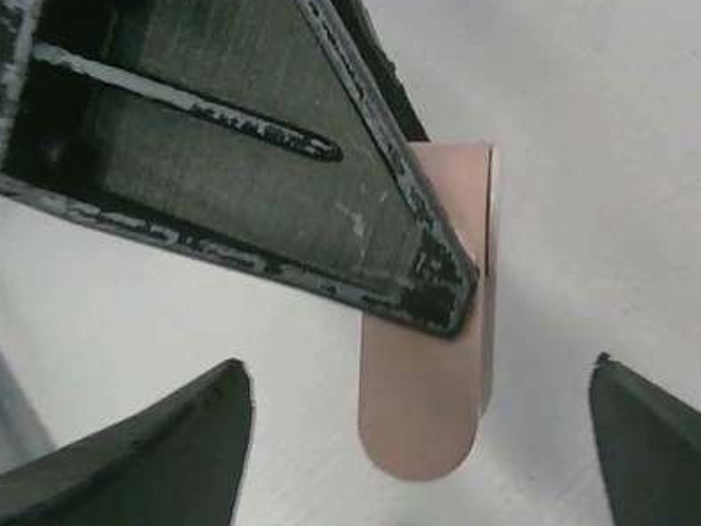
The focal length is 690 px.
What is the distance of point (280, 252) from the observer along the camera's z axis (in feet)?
0.40

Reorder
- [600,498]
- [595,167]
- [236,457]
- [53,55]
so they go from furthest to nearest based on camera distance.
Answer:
[595,167]
[600,498]
[236,457]
[53,55]

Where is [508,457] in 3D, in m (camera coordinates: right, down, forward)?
(0.061, 0.075, 0.258)

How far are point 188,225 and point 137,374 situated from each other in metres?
0.23

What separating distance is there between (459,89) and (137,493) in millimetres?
265

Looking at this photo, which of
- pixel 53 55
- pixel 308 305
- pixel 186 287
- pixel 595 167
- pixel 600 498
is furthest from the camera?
pixel 186 287

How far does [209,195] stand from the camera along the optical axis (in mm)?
122

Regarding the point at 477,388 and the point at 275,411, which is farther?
the point at 275,411

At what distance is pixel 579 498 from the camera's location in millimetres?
244

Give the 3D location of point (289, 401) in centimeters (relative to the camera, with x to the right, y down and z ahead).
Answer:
(-2.6, 5.9, 29.8)

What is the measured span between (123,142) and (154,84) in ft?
0.04

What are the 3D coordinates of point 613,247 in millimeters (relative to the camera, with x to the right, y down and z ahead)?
(107, -7, 270)

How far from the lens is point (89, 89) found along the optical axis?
12.4 centimetres

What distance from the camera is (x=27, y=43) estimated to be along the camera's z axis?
4.37 inches

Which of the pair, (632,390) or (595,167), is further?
(595,167)

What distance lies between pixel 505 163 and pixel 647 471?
208 mm

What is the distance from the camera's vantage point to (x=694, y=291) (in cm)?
25.3

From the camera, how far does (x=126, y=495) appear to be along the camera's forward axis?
89 mm

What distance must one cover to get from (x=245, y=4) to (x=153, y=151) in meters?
0.03

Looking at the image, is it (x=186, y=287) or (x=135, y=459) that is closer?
(x=135, y=459)

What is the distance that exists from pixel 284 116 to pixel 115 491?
0.06m

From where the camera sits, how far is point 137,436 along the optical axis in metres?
0.10

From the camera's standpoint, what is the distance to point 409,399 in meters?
0.12
